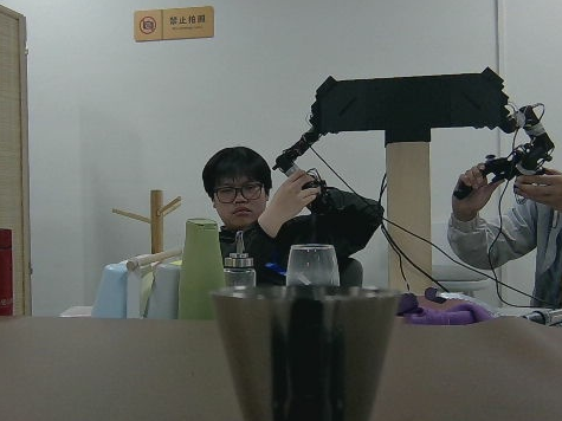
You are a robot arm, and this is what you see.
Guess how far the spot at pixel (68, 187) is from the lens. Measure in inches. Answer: 106.2
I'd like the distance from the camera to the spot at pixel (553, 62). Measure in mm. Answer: 2467
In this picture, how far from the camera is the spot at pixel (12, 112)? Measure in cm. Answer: 184.4
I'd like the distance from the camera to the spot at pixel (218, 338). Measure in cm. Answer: 62.5
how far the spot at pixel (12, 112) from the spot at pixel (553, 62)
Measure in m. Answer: 2.229
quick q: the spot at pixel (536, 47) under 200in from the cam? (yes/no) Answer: Yes
